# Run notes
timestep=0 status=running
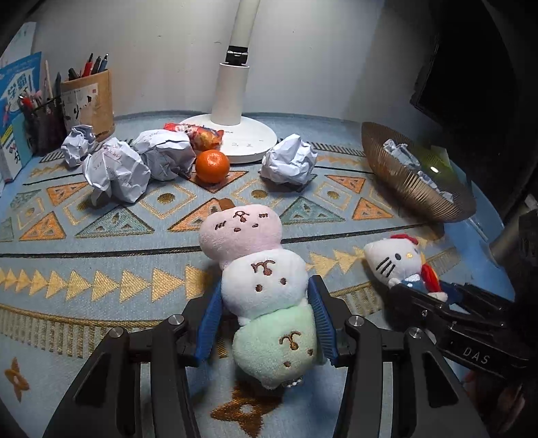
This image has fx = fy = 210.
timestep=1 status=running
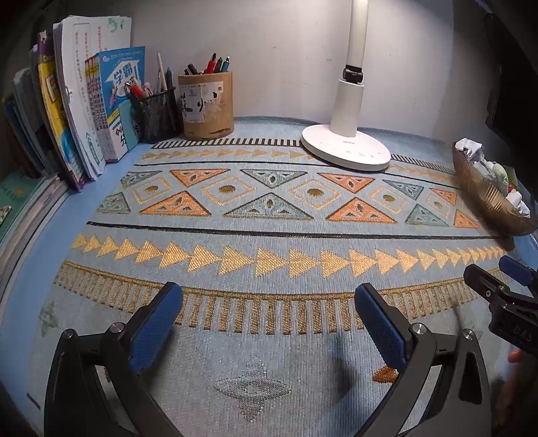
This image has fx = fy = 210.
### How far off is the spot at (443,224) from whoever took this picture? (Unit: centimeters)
20.1 centimetres

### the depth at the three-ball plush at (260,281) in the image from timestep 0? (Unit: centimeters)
10.3 centimetres

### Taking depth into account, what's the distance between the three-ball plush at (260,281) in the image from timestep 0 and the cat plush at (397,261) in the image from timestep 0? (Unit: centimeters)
12.6 centimetres

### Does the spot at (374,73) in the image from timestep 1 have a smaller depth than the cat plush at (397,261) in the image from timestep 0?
nope

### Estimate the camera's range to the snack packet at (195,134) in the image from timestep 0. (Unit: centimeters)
21.9 centimetres

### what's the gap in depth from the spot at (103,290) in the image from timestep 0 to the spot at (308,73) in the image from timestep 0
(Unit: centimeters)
22.7 centimetres

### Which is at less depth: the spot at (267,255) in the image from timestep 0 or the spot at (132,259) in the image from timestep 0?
the spot at (267,255) in the image from timestep 0

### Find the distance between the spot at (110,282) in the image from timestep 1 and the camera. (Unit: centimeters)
13.7 centimetres

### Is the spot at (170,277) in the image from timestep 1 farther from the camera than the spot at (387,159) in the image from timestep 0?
nope

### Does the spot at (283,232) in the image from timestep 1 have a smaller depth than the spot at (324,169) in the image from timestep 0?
yep

